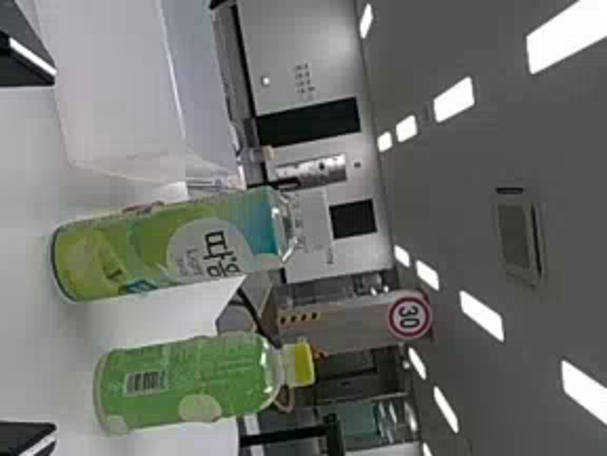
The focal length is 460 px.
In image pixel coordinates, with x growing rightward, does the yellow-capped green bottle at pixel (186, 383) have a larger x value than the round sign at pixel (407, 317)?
no

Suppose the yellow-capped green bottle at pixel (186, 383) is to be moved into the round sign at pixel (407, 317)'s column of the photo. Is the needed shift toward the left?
no

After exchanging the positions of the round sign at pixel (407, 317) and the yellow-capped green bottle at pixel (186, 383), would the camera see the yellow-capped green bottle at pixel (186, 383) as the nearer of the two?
no

